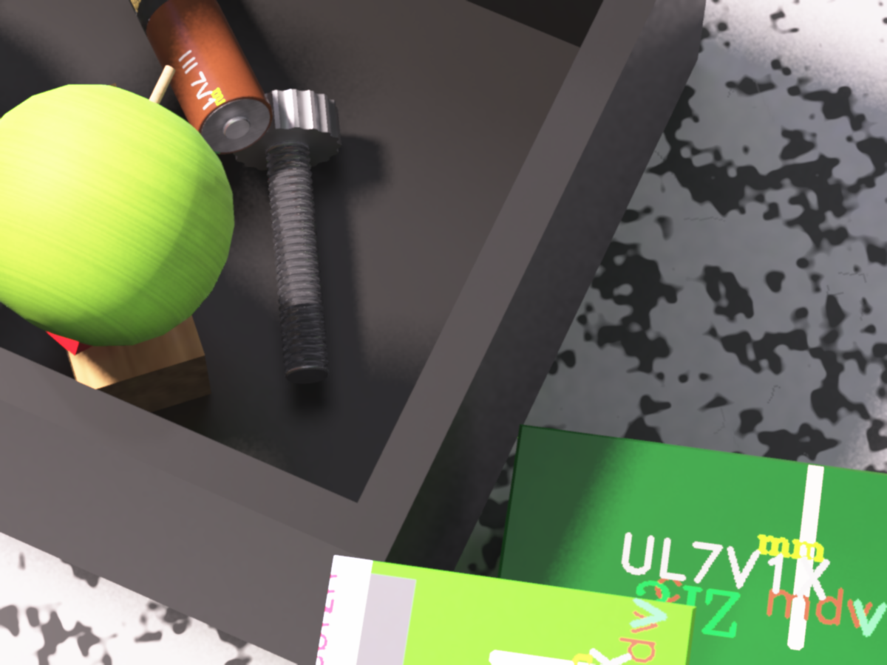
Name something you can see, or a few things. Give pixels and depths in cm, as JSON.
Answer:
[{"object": "battery", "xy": [207, 71], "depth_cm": 98.1}]

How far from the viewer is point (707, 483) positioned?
35.82 inches

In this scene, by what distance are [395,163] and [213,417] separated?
0.284 ft

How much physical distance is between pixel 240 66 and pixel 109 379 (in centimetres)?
8.9

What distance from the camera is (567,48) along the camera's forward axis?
103.0 centimetres

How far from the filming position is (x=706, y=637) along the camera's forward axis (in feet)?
2.940

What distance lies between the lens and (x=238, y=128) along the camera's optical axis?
98.2cm

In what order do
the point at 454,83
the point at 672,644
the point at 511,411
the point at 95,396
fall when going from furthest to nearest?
1. the point at 454,83
2. the point at 511,411
3. the point at 95,396
4. the point at 672,644

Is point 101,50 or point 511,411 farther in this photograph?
point 101,50

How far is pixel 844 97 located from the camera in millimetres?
1028

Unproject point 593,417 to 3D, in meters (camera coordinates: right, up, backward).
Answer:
(0.040, -0.022, -0.996)

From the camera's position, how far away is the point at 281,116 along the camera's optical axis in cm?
99.3

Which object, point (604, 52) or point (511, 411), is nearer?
point (604, 52)

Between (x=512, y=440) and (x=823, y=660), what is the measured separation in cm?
12.8

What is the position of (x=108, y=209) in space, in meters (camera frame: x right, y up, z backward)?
(-0.077, 0.028, -0.866)

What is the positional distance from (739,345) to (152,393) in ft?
0.512

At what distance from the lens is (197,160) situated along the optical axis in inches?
34.69

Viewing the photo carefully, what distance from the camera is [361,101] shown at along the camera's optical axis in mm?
1025
